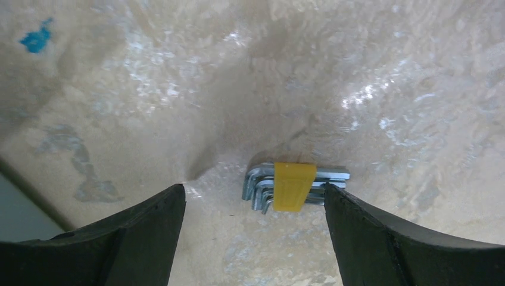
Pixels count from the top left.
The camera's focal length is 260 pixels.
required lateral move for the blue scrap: left
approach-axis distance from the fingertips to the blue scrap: 4.3 cm
